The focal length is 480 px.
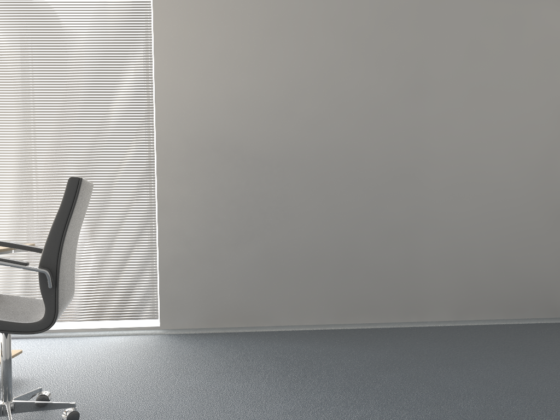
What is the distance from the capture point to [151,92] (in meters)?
3.58

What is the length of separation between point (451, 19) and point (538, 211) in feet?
5.16

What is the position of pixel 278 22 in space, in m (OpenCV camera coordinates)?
(-0.01, -1.37, 3.55)

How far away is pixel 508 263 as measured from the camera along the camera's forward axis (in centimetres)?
363

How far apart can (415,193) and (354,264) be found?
2.28 feet

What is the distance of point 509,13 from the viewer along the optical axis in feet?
11.8

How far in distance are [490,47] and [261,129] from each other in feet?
5.95

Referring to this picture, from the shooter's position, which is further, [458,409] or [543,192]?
[543,192]

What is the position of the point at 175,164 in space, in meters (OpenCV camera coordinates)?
(-0.76, -0.33, 3.53)

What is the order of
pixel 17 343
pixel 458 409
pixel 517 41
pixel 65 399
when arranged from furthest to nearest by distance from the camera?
pixel 517 41, pixel 17 343, pixel 65 399, pixel 458 409

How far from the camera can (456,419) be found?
80.7 inches

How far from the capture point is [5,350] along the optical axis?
201 cm

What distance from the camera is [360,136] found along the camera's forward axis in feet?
11.7

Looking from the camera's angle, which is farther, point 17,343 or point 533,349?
point 17,343

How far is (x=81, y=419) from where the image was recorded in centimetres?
212

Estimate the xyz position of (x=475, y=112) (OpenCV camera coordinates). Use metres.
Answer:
(1.45, -0.73, 3.61)

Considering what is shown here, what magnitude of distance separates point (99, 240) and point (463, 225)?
2.70 meters

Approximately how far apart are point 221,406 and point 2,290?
2.23 metres

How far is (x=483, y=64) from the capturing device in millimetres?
3609

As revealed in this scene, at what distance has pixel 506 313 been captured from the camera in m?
3.63

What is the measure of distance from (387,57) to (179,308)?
240 centimetres

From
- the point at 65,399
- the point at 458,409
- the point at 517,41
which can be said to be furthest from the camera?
the point at 517,41
